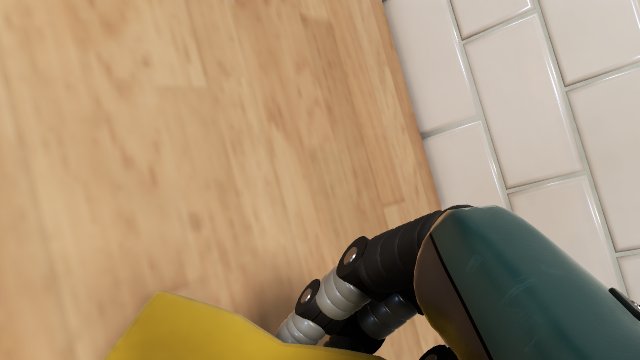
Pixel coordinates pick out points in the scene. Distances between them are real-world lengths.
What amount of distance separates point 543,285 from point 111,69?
278 mm

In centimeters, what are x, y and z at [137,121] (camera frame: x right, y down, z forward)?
(-10.4, -3.3, 32.1)

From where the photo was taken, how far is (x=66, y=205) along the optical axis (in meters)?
0.276

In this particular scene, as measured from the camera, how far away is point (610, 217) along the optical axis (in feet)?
1.610

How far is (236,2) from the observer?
414mm

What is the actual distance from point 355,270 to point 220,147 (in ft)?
0.693

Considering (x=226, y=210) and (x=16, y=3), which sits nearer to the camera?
(x=16, y=3)

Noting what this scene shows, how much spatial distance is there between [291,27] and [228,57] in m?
0.087

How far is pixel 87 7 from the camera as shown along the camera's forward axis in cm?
31.4

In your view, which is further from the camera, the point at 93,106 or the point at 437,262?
the point at 93,106

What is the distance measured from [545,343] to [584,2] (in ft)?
1.557

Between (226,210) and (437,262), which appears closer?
(437,262)

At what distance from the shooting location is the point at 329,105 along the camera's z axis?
47.3 cm

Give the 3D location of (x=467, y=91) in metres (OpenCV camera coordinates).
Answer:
(0.145, -0.087, 0.555)

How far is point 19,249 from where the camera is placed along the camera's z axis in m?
0.255

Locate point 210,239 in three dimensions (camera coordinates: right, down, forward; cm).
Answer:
(-6.6, 3.6, 34.0)

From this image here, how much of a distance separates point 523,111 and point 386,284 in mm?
408

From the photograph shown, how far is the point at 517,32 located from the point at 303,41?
20.4 cm

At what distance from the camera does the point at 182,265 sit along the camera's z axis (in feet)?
1.049

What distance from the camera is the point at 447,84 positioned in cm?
56.7

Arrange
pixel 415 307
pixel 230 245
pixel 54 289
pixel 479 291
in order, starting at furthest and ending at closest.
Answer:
pixel 230 245
pixel 54 289
pixel 415 307
pixel 479 291

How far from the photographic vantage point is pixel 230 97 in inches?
15.11

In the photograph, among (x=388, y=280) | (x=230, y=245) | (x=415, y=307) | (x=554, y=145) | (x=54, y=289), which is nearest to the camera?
(x=388, y=280)
